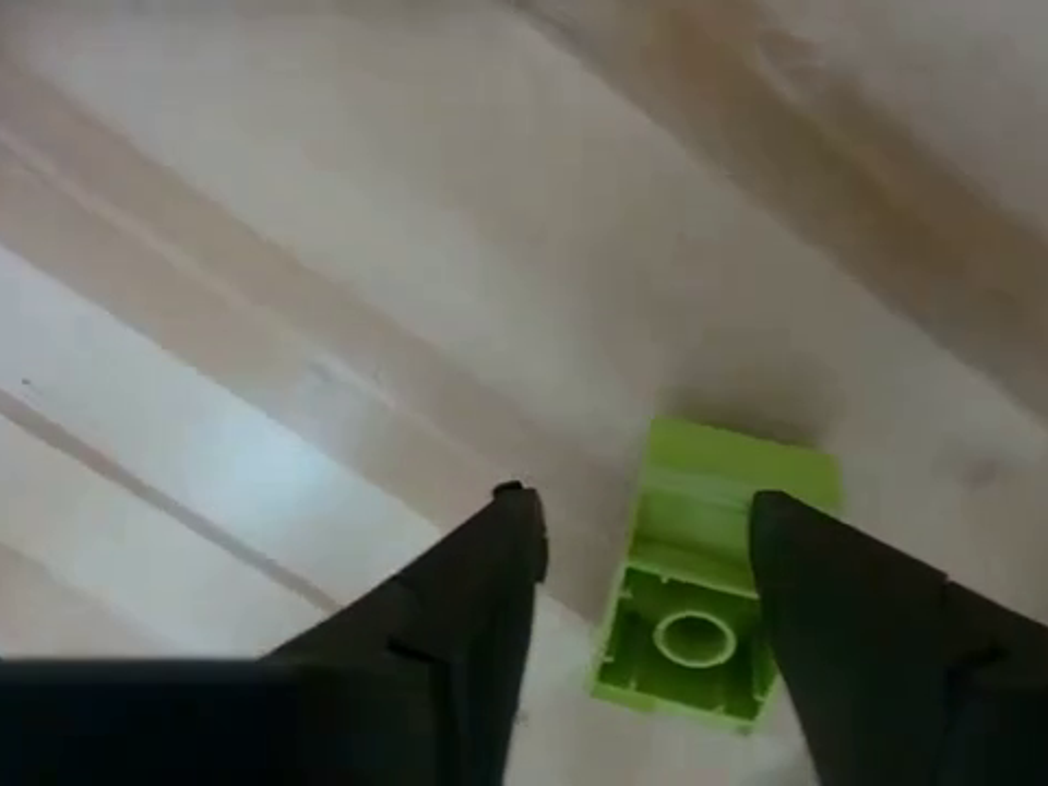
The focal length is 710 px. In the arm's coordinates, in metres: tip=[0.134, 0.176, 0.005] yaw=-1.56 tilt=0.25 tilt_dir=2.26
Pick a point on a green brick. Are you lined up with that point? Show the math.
Green brick: at (708, 573)
Where the gripper would land: (653, 498)
Offset right in the picture ≈ 0.010 m
Offset up in the picture ≈ -0.010 m
Picture right, in the arm's axes = (cos(yaw), sin(yaw)) = (cos(-1.56), sin(-1.56)) = (0.011, -1.000)
Picture up, in the arm's axes = (-sin(yaw), cos(yaw)) = (1.000, 0.011)
Move = offset right * picture right + offset up * picture up = 0.010 * (0.011, -1.000) + (-0.010) * (1.000, 0.011) = (-0.010, -0.010) m
New position = tip + move = (0.134, 0.176) + (-0.010, -0.010) = (0.124, 0.166) m
Length of the move = sqrt((-0.010)^2 + (-0.010)^2) = 0.014 m
Lined up (within 0.02 m)? 0.014 < 0.02, so yes
